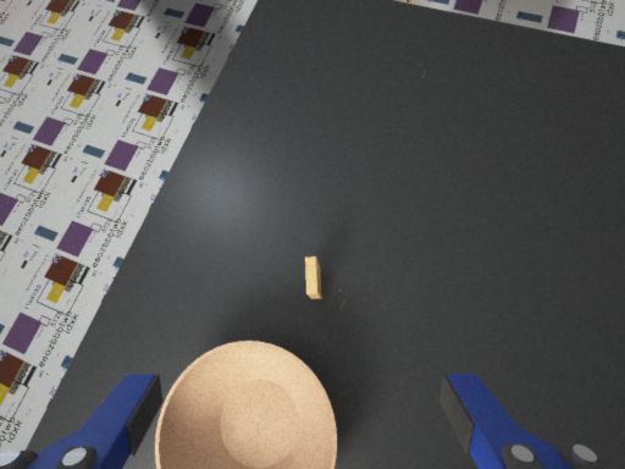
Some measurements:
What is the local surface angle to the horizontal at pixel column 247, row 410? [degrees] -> 0°
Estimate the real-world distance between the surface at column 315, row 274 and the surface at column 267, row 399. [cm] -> 15.6 cm
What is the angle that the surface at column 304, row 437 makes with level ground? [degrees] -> 41°
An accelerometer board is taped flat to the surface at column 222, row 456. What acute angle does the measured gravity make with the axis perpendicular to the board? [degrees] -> 38°
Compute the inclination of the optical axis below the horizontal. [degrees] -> 73°
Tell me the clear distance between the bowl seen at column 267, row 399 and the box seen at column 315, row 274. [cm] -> 6.0 cm
